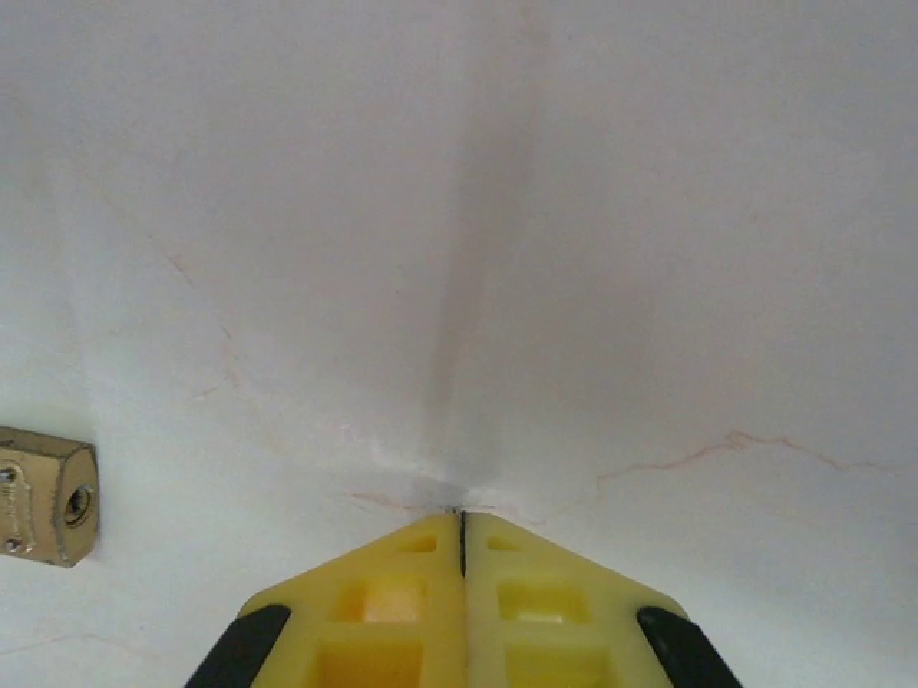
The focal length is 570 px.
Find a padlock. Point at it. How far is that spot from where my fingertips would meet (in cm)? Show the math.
Where the fingertips would meet: pixel (464, 545), depth ≈ 9.4 cm
Padlock: pixel (43, 495), depth ≈ 12.3 cm
Forward = object depth - fingertip depth = 12.3 - 9.4 = 2.9 cm
Right of the fingertips ≈ -9.3 cm
Down from the fingertips ≈ 0.0 cm
Straight-line distance = sqrt(forward^2 + right^2 + down^2) = sqrt(2.9^2 + (-9.3)^2 + 0.0^2) = 9.7 cm
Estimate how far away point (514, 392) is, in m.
0.12
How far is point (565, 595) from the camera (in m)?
0.07
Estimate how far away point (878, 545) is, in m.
0.12
